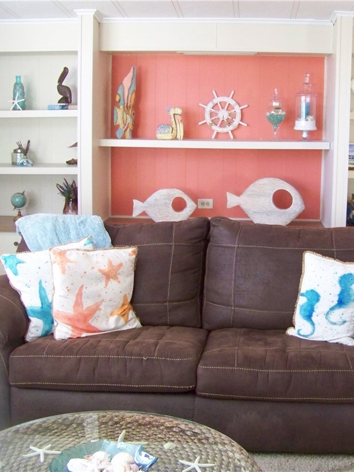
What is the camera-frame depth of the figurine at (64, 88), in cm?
464.8
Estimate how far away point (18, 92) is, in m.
4.684
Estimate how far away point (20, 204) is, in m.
4.822
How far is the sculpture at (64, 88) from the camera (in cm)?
464.8
